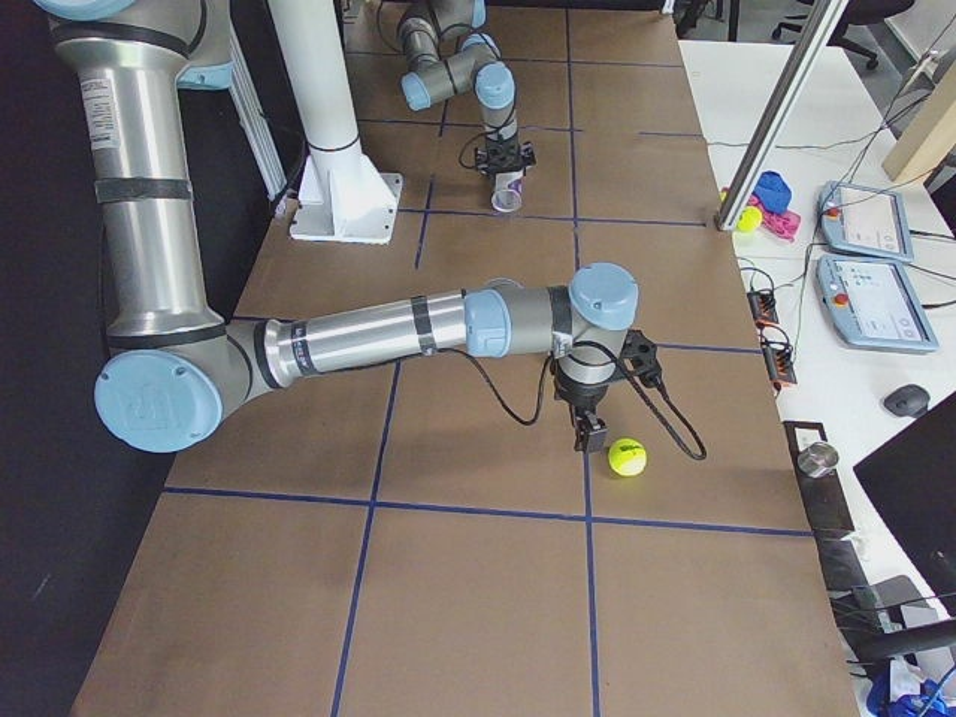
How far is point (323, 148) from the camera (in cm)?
128.3
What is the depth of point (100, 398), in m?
0.562
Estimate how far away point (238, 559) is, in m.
0.963
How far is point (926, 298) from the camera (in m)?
1.439
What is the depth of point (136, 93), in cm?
53.6
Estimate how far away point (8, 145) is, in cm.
71.9
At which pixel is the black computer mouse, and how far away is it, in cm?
(910, 401), 122.9 cm
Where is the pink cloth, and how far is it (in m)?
(787, 223), 1.580 m
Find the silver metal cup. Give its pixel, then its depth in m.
(819, 459), 1.083 m
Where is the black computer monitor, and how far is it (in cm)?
(910, 480), 89.1 cm
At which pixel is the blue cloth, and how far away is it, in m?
(773, 191), 1.647 m
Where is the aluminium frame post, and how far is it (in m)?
(771, 133), 1.201 m
